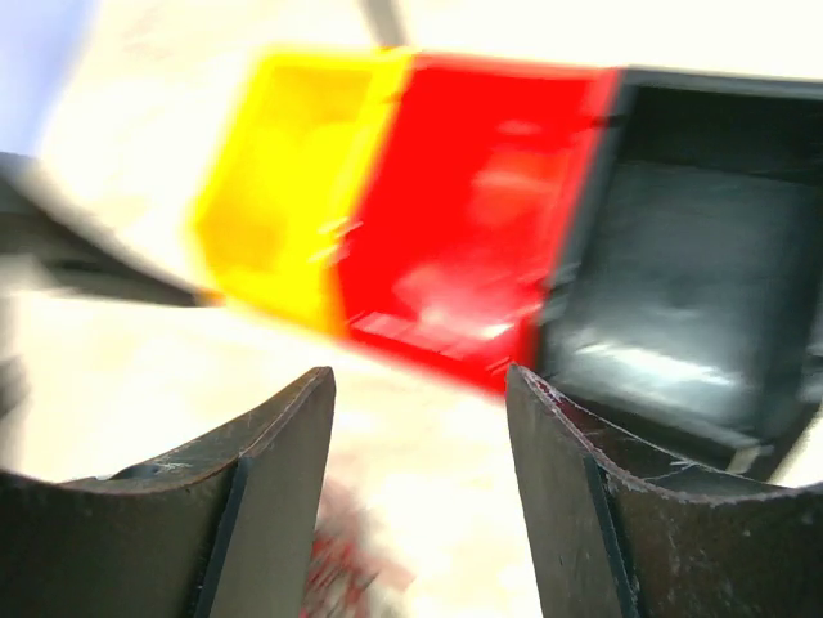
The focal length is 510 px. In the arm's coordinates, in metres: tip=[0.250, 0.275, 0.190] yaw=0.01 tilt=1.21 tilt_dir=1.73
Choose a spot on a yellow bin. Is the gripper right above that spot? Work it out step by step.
Yellow bin: at (278, 198)
Spot straight below the gripper: (525, 428)
Error right in the image ≈ -0.168 m
Error up in the image ≈ 0.173 m
Image right, in the arm's axes = (cos(yaw), sin(yaw)) = (cos(0.01), sin(0.01)) = (1.000, 0.010)
Image up, in the arm's axes = (-sin(yaw), cos(yaw)) = (-0.010, 1.000)
Move = error right × image right + error up × image up = -0.168 × (1.000, 0.010) + 0.173 × (-0.010, 1.000) = (-0.170, 0.171) m
New position = tip + move = (0.250, 0.275) + (-0.170, 0.171) = (0.080, 0.446) m
Length of the move = √((-0.170)² + 0.171²) = 0.241 m
Lined up (within 0.02 m)? 0.241 ≥ 0.02, so no
